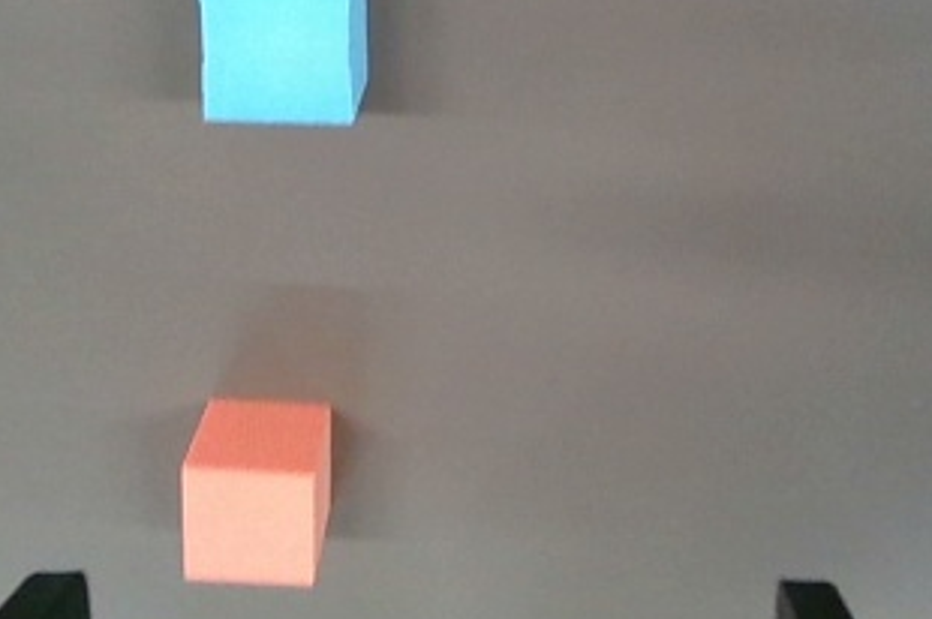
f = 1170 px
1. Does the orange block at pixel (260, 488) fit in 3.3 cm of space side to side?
No.
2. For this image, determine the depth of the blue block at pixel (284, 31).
44.7 cm.
